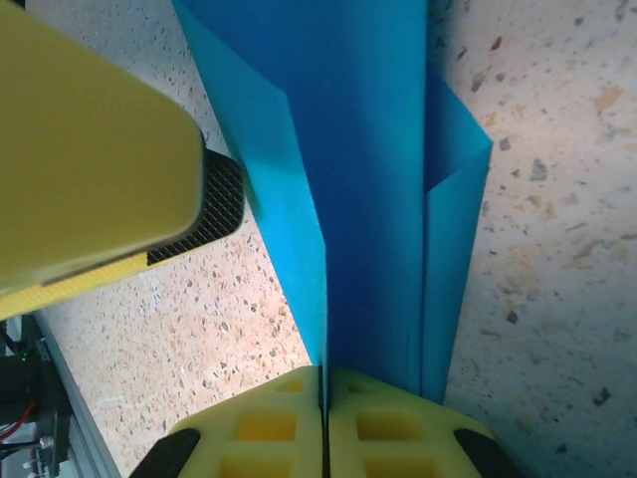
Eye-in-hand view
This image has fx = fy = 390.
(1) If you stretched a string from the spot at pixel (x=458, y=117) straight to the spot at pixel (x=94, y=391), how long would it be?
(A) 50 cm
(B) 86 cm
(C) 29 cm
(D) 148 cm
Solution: C
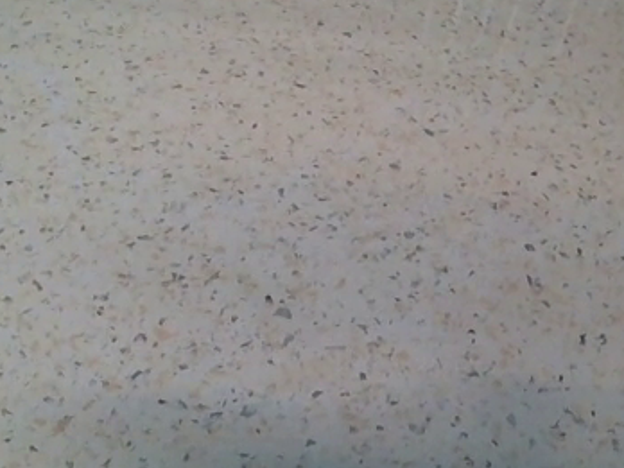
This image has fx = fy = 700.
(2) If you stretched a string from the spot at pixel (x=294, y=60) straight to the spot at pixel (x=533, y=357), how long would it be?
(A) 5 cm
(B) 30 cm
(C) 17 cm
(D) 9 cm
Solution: C
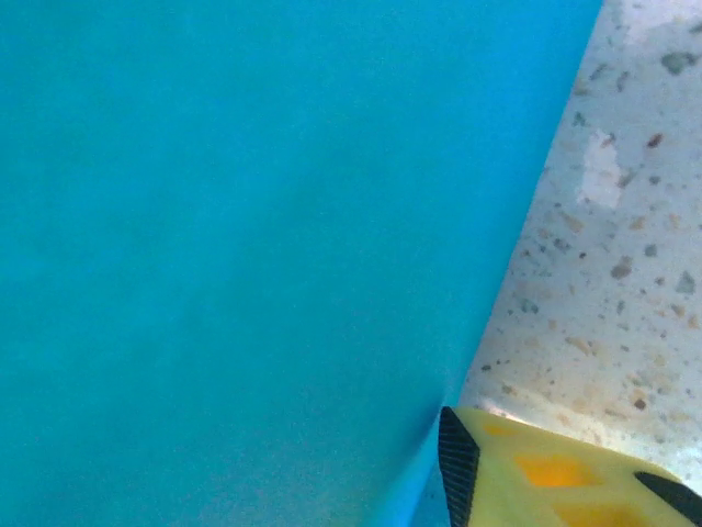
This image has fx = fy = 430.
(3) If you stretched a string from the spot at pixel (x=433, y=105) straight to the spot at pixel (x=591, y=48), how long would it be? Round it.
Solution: 4 cm
